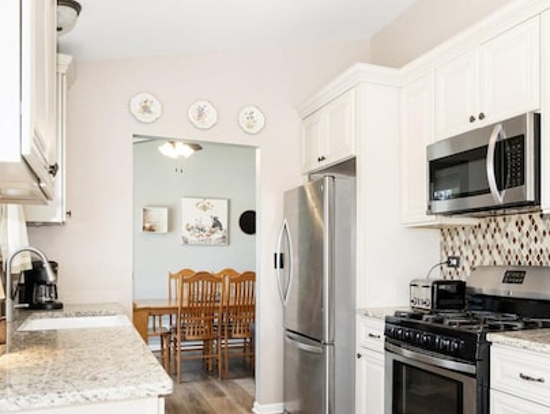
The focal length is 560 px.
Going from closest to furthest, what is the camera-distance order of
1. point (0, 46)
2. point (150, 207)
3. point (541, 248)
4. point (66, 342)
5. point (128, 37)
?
1. point (0, 46)
2. point (66, 342)
3. point (541, 248)
4. point (128, 37)
5. point (150, 207)

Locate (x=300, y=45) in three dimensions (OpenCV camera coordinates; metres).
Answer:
(0.20, -1.25, 4.44)

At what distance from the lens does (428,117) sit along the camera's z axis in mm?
3183

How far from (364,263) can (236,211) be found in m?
3.89

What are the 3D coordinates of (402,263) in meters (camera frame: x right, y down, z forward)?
(0.81, 0.36, 3.47)

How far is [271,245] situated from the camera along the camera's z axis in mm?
4297

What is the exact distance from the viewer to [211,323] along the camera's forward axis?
5441 millimetres

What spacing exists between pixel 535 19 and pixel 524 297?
1299 millimetres

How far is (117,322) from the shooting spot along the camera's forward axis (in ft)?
9.50

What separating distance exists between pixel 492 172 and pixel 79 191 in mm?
2706

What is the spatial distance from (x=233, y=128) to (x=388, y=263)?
162 cm

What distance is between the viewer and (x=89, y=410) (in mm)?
1309

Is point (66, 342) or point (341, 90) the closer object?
point (66, 342)

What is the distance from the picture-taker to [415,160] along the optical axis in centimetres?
328

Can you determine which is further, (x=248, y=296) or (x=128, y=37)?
(x=248, y=296)

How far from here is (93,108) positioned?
3.98 meters

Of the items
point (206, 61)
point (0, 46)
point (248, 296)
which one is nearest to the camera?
point (0, 46)

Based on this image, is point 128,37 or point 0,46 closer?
point 0,46

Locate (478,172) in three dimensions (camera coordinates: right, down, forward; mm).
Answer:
(999, -170, 2685)

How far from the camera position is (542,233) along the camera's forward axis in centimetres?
275

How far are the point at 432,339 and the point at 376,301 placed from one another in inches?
35.4

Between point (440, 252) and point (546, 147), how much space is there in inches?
52.7

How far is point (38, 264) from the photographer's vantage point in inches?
135
